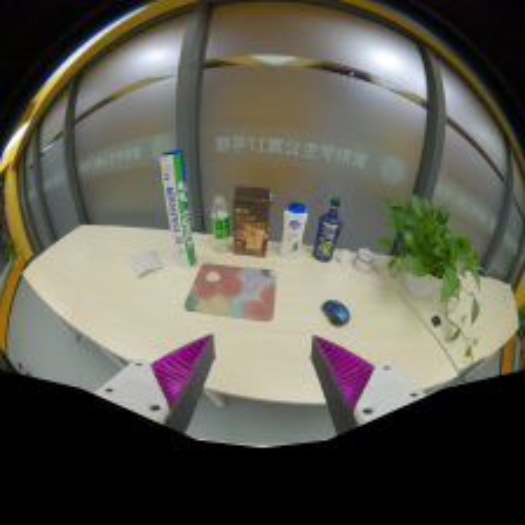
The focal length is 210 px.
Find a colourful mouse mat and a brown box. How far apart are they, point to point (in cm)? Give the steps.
Colourful mouse mat: pixel (230, 289), depth ≈ 61.4 cm
Brown box: pixel (251, 219), depth ≈ 65.4 cm
Offset across the image ≈ 23.0 cm
Depth offset = 65.4 - 61.4 = 4.0 cm
Total distance = √(offset across the image² + depth offset²) = √(23.0² + 4.0²) = 23.3 cm
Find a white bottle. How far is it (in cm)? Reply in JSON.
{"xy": [296, 228], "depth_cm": 67.1}
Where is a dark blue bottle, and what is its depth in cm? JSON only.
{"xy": [329, 228], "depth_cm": 65.7}
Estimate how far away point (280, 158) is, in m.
0.715
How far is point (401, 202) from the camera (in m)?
0.728
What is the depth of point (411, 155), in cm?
58.3
